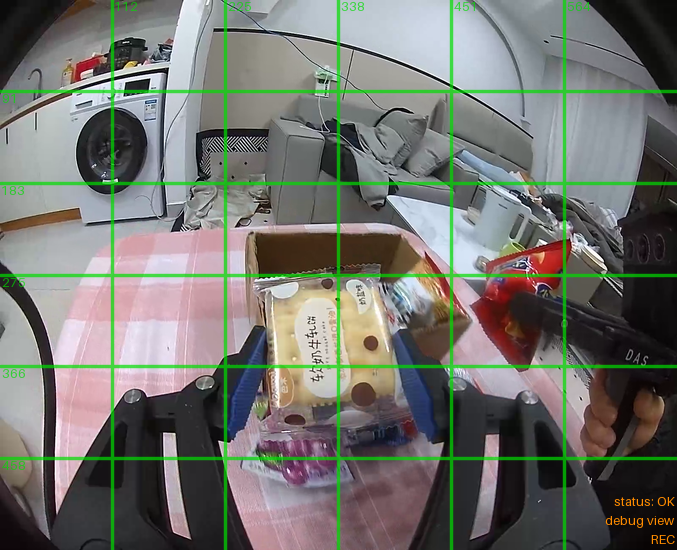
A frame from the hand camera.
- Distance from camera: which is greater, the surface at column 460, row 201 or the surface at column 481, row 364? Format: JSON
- {"result": "surface at column 460, row 201"}
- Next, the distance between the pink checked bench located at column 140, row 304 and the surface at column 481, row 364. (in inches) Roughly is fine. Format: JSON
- {"result_in": 24}
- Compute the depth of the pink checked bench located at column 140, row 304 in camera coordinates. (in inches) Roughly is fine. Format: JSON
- {"result_in": 14}
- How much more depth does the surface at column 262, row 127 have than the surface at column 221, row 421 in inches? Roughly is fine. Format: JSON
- {"result_in": 71}
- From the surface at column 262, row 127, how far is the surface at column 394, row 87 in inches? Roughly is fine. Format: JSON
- {"result_in": 50}
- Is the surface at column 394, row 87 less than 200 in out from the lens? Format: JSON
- {"result": true}
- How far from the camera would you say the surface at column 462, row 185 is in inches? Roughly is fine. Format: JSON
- {"result_in": 76}
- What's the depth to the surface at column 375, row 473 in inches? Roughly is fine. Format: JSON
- {"result_in": 9}
